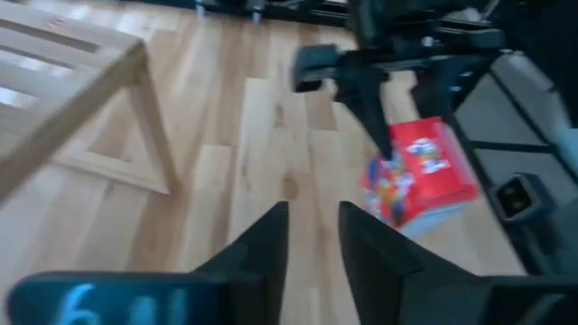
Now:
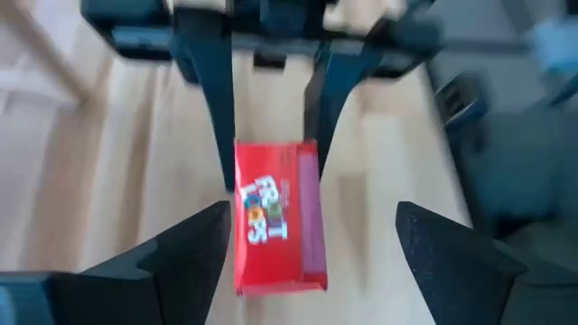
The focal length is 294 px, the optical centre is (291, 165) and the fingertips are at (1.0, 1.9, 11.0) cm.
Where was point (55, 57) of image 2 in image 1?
[167, 151]
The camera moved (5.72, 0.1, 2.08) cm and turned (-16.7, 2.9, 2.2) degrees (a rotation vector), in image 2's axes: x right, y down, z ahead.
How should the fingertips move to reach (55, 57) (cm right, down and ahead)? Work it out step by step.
In image 1: (167, 151)
Lens distortion: small
Corrected for the turn = (167, 151) rotated by (16.7, -2.9, -2.2) degrees = (139, 66)
Disparity in x = 139 - 55 = 84 px
Pixels from centre = 139 - 291 = -152 px
Depth = (focal length * move right - pixels from centre * move ahead) / disparity = (294 * 5.72 - (-152) * 2.08) / 84 = (1681.68 - (-316.16)) / 84 = 1997.84 / 84 = 23.8 cm
Right of the camera ~ -19.4 cm
Down from the camera ~ -8.9 cm
From the fingertips = (right, down, depth) - fingertips = (-19.4, -8.9, 23.8) - (1.0, 1.9, 11.0) = (-20.4, -10.8, 12.8) cm
Between the fingers? no
